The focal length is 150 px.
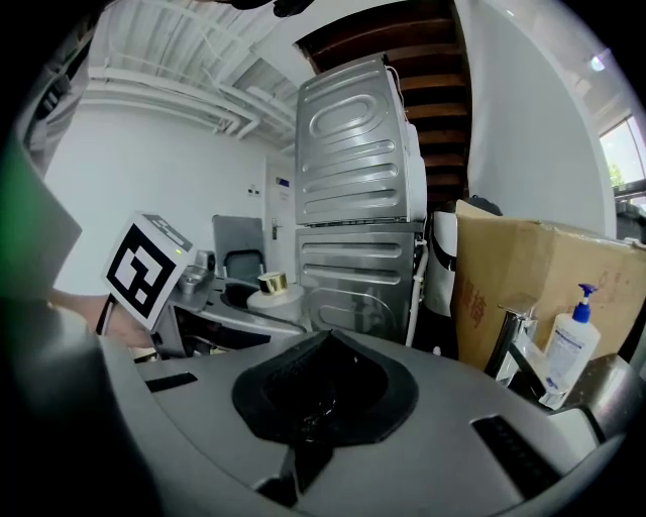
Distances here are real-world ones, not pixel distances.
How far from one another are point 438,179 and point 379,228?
1.731 meters

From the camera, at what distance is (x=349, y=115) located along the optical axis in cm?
47.1

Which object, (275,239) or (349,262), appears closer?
(349,262)

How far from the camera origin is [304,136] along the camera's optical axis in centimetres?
58.1

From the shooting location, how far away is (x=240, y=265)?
161.0cm

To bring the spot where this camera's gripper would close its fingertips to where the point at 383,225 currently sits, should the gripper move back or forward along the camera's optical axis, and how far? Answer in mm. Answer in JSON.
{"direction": "forward", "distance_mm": 377}

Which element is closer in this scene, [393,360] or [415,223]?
[393,360]

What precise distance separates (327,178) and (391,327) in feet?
2.015

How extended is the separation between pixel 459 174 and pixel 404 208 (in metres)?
1.773

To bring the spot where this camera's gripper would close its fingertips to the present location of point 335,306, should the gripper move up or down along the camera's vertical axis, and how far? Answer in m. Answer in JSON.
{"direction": "down", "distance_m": 0.153}

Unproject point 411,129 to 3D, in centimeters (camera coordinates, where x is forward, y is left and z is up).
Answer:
(47.5, -34.0, 52.5)

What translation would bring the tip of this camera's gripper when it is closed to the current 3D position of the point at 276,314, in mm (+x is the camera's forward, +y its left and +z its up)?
(30, 44, -3)

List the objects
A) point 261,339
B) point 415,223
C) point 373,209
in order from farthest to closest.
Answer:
point 373,209
point 415,223
point 261,339

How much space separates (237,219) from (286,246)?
1.028m

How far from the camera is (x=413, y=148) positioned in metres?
0.486

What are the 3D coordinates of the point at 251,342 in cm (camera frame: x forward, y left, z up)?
(11.4, 6.7, -7.5)

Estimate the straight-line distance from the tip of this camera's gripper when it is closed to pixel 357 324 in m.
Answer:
0.525

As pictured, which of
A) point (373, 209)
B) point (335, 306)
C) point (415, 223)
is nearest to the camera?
point (415, 223)

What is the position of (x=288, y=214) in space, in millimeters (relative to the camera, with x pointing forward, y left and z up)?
(2506, 698, 722)

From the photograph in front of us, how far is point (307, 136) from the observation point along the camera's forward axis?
573mm

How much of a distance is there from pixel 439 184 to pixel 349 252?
1778mm

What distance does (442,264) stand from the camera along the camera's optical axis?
906 millimetres

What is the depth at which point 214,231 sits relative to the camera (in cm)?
133.9

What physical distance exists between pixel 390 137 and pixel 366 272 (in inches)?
18.91

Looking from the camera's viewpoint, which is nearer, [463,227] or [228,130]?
[463,227]

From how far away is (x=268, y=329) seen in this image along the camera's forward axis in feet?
0.382

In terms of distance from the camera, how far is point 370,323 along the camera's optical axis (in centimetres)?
54.1
